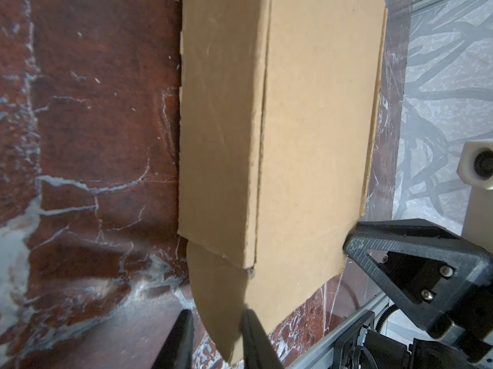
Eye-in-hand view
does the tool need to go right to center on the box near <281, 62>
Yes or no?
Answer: Yes.
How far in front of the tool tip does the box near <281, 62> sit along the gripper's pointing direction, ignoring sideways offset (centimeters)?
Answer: Approx. 4.0 cm.
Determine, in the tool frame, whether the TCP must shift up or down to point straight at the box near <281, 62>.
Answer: Up.
